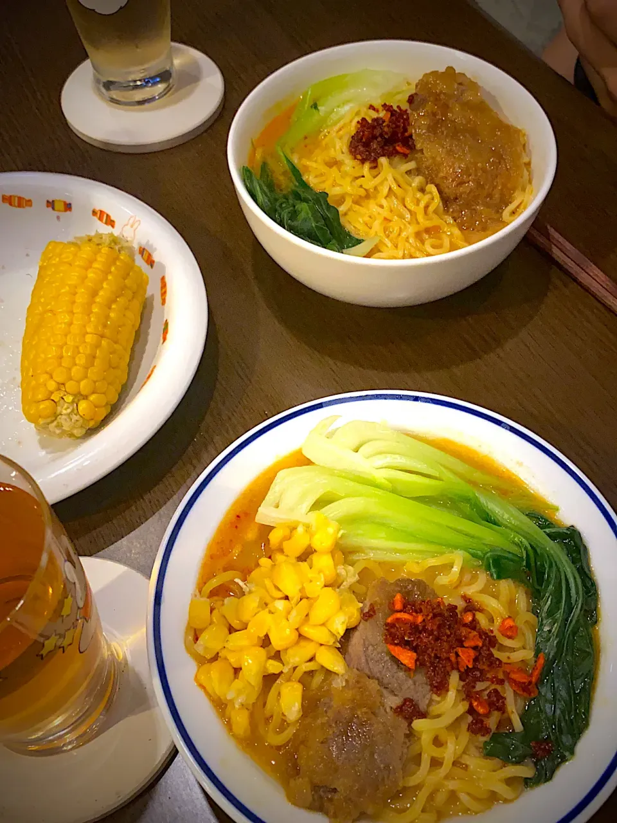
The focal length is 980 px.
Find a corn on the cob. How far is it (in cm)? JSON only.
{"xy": [79, 334], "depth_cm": 48.6}
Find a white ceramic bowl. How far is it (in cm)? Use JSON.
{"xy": [370, 270], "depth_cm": 47.7}
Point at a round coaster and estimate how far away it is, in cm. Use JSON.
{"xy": [147, 117], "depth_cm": 62.5}
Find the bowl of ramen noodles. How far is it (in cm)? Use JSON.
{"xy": [390, 169], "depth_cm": 55.7}
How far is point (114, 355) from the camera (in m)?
0.49
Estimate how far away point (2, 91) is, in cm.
65.3
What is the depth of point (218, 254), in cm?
56.5
